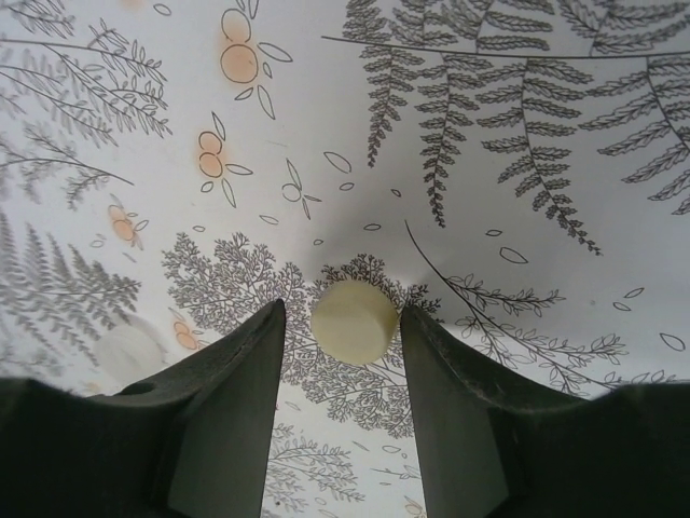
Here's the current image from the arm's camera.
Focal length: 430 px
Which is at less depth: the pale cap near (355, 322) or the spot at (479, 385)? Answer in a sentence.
Depth-wise, of the pale cap near (355, 322) and the spot at (479, 385), the nearer is the spot at (479, 385).

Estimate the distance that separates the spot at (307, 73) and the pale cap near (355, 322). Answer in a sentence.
Taking depth into account, the spot at (307, 73) and the pale cap near (355, 322) are 8.0 cm apart.

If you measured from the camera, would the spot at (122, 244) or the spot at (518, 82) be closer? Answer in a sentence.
Between the spot at (518, 82) and the spot at (122, 244), the nearer to the camera turns out to be the spot at (518, 82).

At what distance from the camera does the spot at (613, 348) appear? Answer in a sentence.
The z-distance from the camera to the spot at (613, 348) is 12.9 cm.

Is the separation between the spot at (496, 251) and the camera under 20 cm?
Yes

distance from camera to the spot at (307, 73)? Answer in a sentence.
Looking through the camera, the spot at (307, 73) is about 12.1 cm away.

